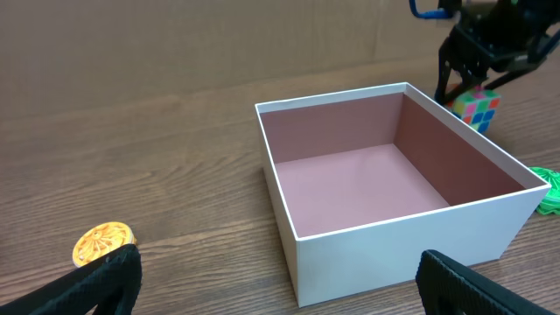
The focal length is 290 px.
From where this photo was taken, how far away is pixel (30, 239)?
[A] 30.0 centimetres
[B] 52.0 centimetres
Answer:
A
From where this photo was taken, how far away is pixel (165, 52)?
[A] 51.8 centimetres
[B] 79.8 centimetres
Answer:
A
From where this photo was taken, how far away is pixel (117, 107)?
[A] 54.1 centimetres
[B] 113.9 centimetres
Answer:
A
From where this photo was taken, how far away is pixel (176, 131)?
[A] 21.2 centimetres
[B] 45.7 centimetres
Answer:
B
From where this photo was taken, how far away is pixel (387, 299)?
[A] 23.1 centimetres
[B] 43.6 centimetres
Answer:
A
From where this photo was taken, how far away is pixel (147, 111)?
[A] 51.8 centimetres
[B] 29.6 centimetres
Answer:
A
